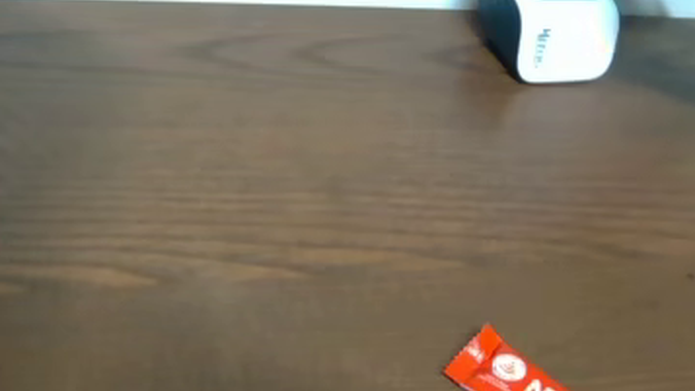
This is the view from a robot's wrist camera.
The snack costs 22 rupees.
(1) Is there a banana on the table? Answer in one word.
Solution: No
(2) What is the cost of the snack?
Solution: The snack costs 22 rupees.
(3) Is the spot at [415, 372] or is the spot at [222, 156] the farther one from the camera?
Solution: the spot at [222, 156]
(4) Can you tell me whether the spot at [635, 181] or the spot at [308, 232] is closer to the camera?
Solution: the spot at [308, 232]
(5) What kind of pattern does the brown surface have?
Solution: It has a wood grain pattern.
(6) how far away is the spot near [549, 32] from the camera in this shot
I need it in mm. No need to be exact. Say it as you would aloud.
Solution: four hundred eighty-five millimetres
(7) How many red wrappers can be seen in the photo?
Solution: There is one red wrapper.
